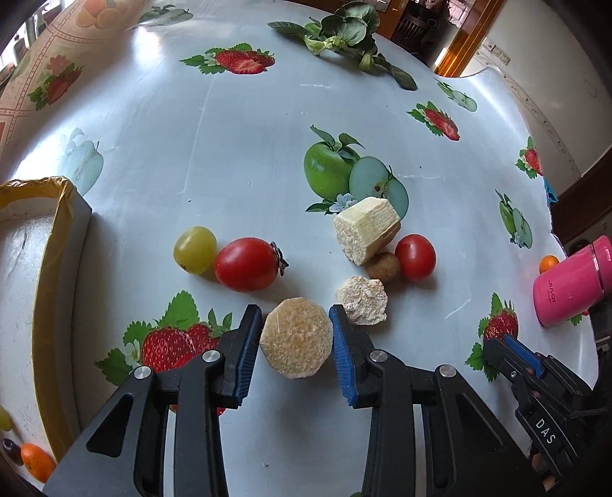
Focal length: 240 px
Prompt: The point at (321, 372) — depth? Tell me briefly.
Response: From the viewpoint of this photo, the point at (321, 372) is 4.7 inches away.

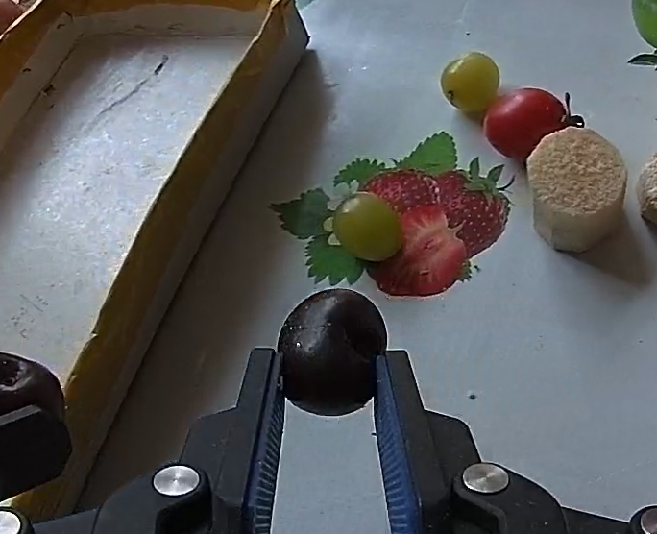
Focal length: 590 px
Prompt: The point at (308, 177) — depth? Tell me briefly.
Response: From the viewpoint of this photo, the point at (308, 177) is 10.0 inches away.

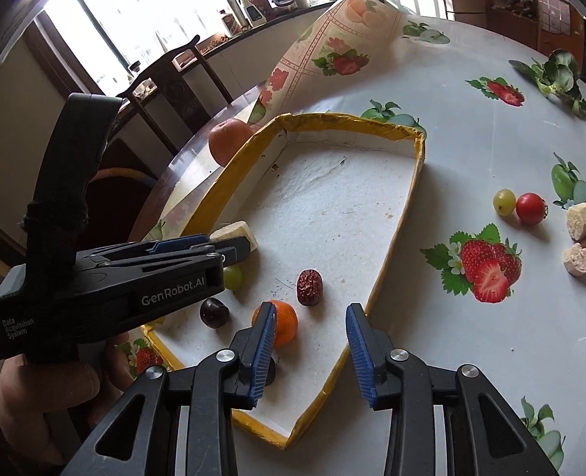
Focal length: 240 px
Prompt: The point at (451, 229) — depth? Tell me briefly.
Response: From the viewpoint of this photo, the point at (451, 229) is 7.2 inches away.

